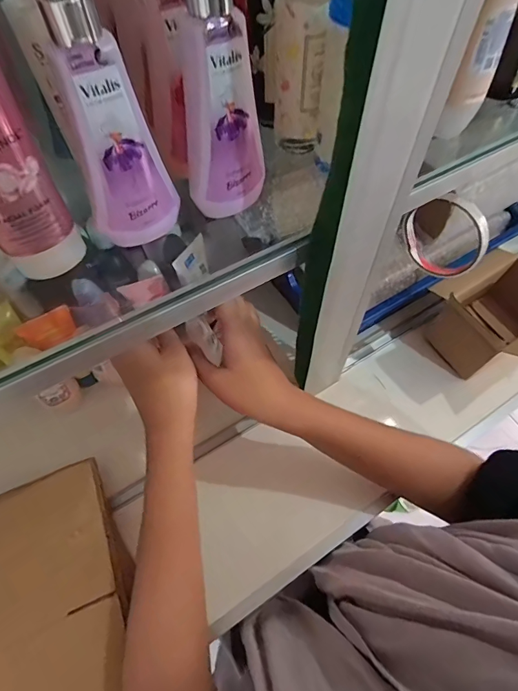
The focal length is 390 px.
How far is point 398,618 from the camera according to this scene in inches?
9.38

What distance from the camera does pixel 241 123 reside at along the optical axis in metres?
0.243

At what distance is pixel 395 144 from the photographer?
0.215 metres

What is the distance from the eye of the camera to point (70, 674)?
324 mm

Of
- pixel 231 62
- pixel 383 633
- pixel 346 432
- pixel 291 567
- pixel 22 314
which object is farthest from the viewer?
pixel 22 314

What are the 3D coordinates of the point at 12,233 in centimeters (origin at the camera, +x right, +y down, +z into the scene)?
(-14.5, -6.6, 24.1)

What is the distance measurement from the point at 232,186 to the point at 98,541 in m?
0.336

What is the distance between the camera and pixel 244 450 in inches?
18.27

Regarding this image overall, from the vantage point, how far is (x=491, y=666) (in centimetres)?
17.8

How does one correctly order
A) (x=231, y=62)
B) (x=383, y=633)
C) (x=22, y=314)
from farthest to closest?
(x=22, y=314), (x=383, y=633), (x=231, y=62)

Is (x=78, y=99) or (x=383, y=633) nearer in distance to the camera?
(x=78, y=99)

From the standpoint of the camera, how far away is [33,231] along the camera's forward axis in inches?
9.81

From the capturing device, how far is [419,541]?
0.987 feet

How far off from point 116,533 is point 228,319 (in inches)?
9.63

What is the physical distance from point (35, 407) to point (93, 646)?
26.1cm

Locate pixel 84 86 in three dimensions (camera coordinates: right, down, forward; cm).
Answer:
(-8.3, -12.4, 19.4)

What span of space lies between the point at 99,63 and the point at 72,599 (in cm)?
39.8

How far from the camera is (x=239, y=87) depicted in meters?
0.230

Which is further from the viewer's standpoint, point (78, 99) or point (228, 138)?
point (228, 138)

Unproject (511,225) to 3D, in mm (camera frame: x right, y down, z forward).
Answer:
(352, -166, 538)

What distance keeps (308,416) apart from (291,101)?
0.253 metres

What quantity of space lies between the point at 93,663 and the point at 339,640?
0.206 meters
